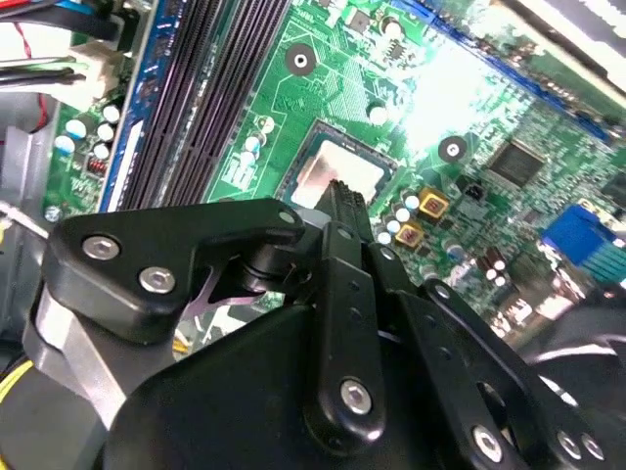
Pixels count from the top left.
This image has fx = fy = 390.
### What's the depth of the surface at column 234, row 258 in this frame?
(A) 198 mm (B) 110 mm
(B)

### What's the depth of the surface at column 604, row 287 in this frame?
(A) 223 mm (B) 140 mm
(B)

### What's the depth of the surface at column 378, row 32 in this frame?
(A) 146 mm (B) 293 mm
(A)

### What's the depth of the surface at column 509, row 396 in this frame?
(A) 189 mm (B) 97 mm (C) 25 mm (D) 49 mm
(B)

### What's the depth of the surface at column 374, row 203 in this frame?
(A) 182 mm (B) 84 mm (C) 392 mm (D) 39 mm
(A)

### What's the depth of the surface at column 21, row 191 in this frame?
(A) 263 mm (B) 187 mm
(B)

